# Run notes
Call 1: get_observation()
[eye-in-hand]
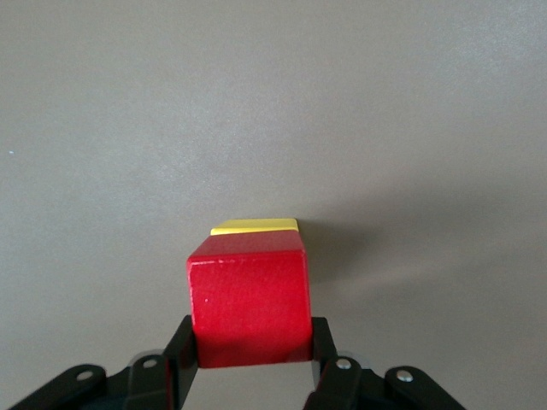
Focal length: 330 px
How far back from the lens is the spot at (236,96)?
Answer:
226 mm.
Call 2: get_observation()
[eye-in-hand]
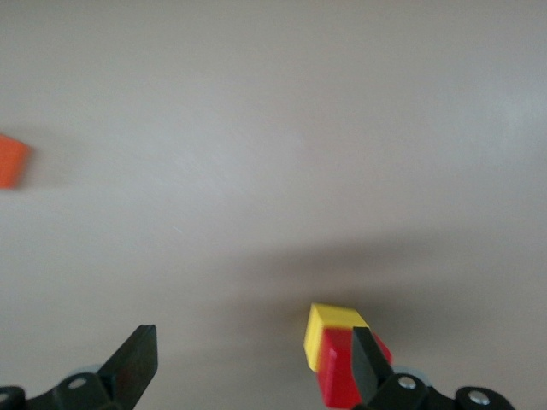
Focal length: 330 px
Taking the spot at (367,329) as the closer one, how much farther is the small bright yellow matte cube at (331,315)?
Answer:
181 mm.
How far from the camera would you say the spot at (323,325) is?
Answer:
298 mm.
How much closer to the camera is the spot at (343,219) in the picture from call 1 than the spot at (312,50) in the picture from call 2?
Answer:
112 mm.
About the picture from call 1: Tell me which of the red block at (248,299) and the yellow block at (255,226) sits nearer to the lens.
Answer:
The red block.
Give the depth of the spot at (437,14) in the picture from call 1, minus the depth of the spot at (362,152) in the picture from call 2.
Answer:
-136 mm.
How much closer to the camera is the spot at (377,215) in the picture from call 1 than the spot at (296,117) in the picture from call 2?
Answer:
116 mm.
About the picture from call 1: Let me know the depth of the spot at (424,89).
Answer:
220 mm.
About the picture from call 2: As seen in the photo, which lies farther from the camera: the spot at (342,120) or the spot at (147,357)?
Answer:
The spot at (342,120).
